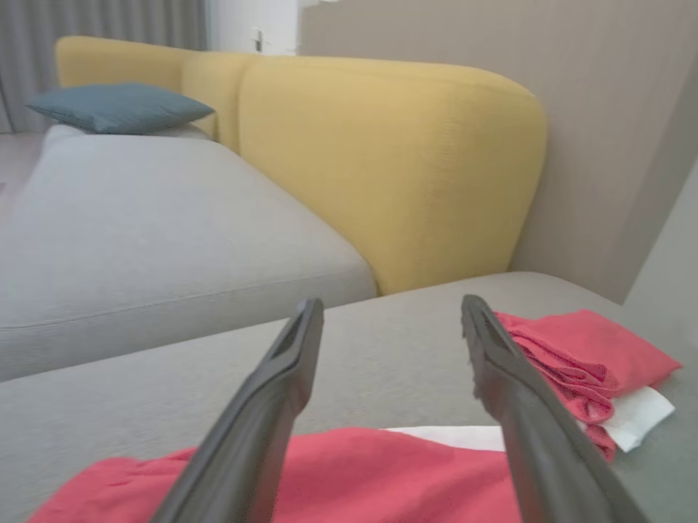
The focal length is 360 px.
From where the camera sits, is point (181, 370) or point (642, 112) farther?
point (642, 112)

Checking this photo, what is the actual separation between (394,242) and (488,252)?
0.20 meters

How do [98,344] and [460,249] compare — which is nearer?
[98,344]

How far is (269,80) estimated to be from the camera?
44.72 inches

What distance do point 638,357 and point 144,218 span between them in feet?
2.39

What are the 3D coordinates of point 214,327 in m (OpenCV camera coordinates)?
(-0.183, 0.091, 0.507)

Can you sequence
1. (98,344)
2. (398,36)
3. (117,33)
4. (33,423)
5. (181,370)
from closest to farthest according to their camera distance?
(33,423)
(181,370)
(98,344)
(398,36)
(117,33)

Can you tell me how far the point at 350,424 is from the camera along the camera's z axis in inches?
10.51

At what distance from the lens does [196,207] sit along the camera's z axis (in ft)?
2.30

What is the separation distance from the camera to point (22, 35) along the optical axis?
260.8 cm

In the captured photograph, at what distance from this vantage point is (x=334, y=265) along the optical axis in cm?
62.2

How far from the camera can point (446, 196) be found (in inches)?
22.92

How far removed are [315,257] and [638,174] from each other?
0.58m

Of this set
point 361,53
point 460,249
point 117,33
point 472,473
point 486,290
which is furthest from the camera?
point 117,33

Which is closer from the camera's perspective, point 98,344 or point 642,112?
point 98,344

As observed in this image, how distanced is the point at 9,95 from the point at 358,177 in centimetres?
329.8

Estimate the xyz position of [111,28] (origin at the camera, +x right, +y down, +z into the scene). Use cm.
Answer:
(-176.9, -174.3, 282.5)

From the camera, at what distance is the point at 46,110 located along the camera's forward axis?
1.39 m

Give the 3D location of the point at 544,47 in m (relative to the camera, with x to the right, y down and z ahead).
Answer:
(0.389, -0.430, 0.675)

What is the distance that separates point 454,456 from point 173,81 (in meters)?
2.71

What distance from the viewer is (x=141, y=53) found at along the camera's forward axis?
225.3 cm

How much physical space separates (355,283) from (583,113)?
53.5cm

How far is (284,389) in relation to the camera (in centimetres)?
7.7
